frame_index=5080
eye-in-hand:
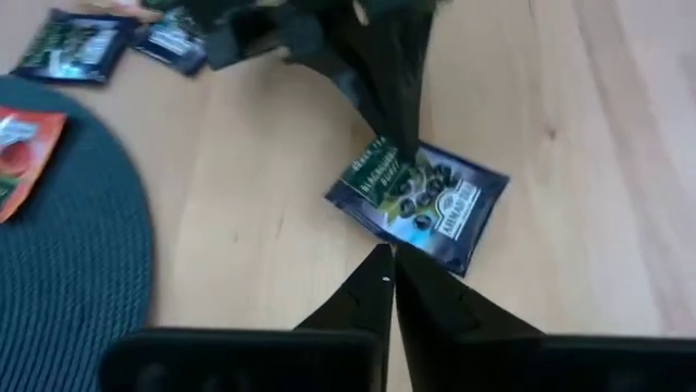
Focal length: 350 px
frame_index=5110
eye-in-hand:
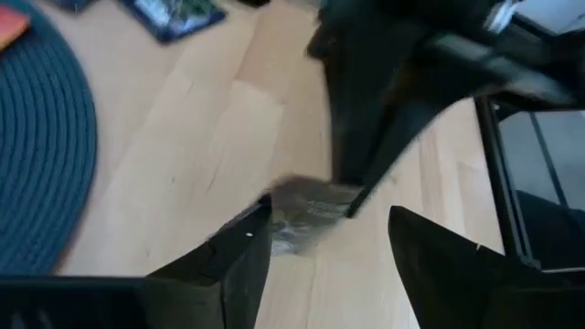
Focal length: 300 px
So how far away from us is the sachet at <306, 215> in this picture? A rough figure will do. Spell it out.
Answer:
one hundred twenty-three millimetres
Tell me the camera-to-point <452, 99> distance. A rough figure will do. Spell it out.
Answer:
one hundred sixteen millimetres
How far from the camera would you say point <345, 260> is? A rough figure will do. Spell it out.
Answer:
two hundred fifteen millimetres
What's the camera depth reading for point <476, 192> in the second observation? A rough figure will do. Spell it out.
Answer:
three hundred five millimetres
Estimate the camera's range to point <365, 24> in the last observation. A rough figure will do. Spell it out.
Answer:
one hundred four millimetres
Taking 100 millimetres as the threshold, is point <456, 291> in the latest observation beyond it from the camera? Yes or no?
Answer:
no
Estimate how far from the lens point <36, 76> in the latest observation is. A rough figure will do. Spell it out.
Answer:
one hundred ninety-one millimetres
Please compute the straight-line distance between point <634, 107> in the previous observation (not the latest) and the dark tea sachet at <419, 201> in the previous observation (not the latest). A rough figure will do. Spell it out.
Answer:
one hundred thirty-eight millimetres
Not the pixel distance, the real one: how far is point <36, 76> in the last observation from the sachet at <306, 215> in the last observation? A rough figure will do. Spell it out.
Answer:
two hundred three millimetres
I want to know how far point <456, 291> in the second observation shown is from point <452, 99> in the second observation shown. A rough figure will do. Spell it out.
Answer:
seventy-nine millimetres
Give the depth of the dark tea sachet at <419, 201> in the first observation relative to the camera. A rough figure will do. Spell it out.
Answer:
one hundred eighty-five millimetres
